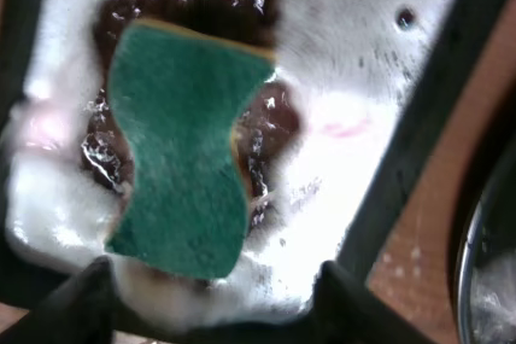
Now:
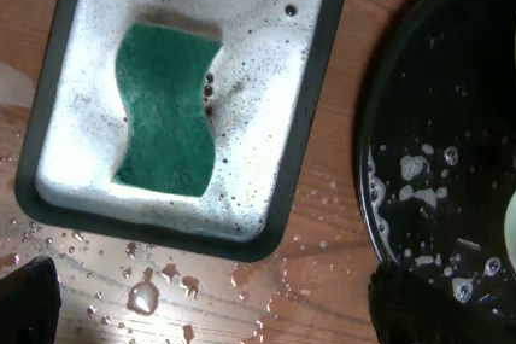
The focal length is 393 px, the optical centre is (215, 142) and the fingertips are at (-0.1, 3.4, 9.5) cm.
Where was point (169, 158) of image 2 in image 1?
[181, 232]
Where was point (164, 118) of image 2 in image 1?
[176, 177]
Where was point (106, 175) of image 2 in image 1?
[99, 232]
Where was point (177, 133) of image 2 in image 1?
[195, 197]
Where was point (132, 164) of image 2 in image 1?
[132, 228]
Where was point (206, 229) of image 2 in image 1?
[229, 312]
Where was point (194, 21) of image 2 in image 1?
[235, 19]
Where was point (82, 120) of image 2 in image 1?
[64, 156]
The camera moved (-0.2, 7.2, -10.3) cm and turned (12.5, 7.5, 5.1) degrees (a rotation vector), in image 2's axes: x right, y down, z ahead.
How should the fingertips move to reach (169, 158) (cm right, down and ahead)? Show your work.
Match in image 1: (181, 232)
Lens distortion: small
Corrected for the turn = (181, 232) rotated by (-12.5, -7.5, -5.1) degrees = (136, 337)
Shift in y = 337 − 158 = 179 px
Pixels from centre = 337 − 142 = 195 px
Depth = (focal length × move down − pixels from centre × move ahead) ÷ shift = (393 × 7.2 − 195 × (-10.3)) ÷ 179 = (2829.6 − (-2008.5)) ÷ 179 = 4838.1 ÷ 179 = 27.0 cm
Right of the camera = (x − centre x) × depth ÷ focal length = (169 − 215) × 27.0 ÷ 393 = -3.2 cm
Down from the camera = (y − centre y) × depth ÷ focal length = (158 − 142) × 27.0 ÷ 393 = 1.1 cm
From the fingertips = (right, down, depth) − fingertips = (-3.2, 1.1, 27.0) − (-0.1, 3.4, 9.5) = (-3.1, -2.3, 17.5) cm
Between the fingers? no
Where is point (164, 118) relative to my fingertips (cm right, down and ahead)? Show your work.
Match in image 1: (176, 177)
Lens distortion: small
Corrected for the turn = (176, 177) rotated by (-12.5, -7.5, -5.1) degrees = (127, 274)
Shift in y = 274 − 118 = 156 px
Pixels from centre = 274 − 142 = 132 px
Depth = (focal length × move down − pixels from centre × move ahead) ÷ shift = (393 × 7.2 − 132 × (-10.3)) ÷ 156 = (2829.6 − (-1359.6)) ÷ 156 = 4189.2 ÷ 156 = 26.9 cm
Right of the camera = (x − centre x) × depth ÷ focal length = (164 − 215) × 26.9 ÷ 393 = -3.5 cm
Down from the camera = (y − centre y) × depth ÷ focal length = (118 − 142) × 26.9 ÷ 393 = -1.6 cm
From the fingertips = (right, down, depth) − fingertips = (-3.5, -1.6, 26.9) − (-0.1, 3.4, 9.5) = (-3.4, -5.0, 17.4) cm
Between the fingers? no
